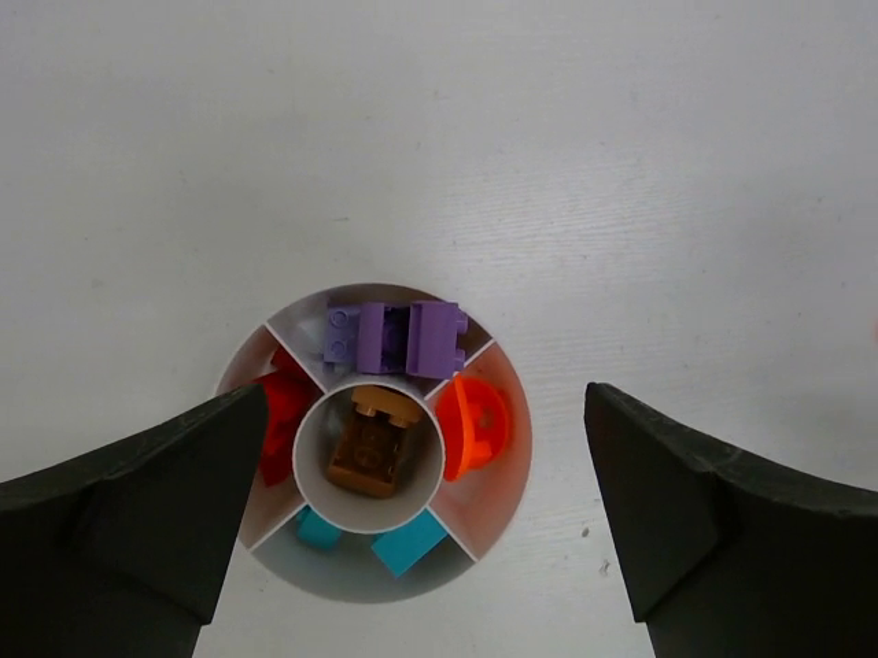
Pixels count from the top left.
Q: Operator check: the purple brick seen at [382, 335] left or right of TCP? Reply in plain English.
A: To grasp the purple brick seen at [382, 335], the jaws have to slide left.
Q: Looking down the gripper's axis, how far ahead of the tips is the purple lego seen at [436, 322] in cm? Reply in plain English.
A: Along the tool axis, the purple lego seen at [436, 322] sits beyond the tool tip by 6 cm.
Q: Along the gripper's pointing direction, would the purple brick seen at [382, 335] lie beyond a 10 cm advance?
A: No
